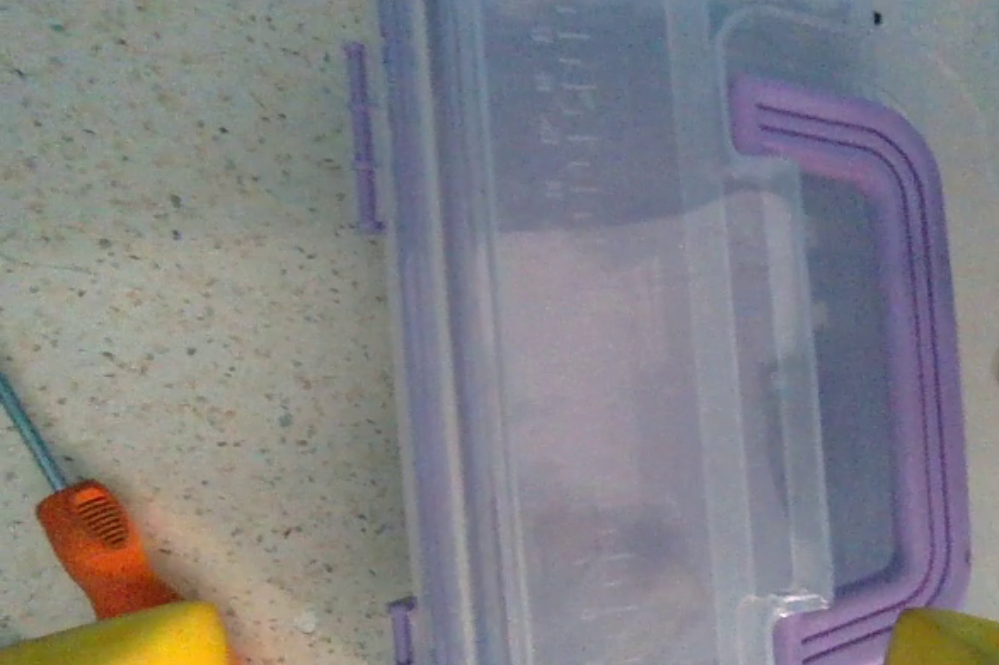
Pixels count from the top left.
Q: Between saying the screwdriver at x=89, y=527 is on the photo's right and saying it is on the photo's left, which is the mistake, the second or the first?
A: The first.
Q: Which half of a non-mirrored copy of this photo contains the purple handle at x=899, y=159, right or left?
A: Right.
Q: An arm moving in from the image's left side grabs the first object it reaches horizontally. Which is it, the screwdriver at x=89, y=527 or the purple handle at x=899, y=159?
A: The screwdriver.
